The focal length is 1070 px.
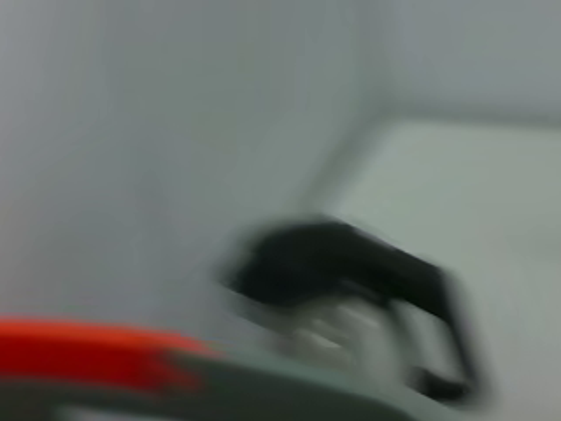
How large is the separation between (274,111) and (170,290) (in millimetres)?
171

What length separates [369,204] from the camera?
0.819 meters

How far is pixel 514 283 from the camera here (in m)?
0.714

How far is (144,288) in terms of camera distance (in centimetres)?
60.4

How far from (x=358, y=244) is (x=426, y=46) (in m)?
0.376

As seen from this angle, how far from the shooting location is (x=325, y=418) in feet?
1.236

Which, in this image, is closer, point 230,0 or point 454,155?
point 230,0

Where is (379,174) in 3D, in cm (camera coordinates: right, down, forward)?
(7.9, -2.9, 85.5)

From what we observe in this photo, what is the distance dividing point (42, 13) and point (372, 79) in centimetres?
46.9

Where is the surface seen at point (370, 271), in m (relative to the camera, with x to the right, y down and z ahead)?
(0.046, 0.031, 0.551)

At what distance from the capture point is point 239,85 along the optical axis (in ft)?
2.232

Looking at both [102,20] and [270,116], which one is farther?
[270,116]

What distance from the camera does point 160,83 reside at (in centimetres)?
59.0

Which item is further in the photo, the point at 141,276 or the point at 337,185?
the point at 337,185

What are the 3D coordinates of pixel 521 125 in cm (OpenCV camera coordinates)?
(19.8, -7.0, 89.3)

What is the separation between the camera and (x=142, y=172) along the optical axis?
0.586 m

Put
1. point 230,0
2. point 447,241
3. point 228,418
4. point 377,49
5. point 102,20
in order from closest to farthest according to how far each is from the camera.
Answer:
point 228,418 < point 102,20 < point 230,0 < point 447,241 < point 377,49

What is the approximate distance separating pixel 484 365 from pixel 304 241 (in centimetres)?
16.5

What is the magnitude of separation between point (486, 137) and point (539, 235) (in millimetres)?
148

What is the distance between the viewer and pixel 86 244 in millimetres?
549

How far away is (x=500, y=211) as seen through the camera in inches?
30.99

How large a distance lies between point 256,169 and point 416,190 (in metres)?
0.159

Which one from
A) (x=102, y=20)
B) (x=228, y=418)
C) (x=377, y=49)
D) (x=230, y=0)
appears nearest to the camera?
(x=228, y=418)
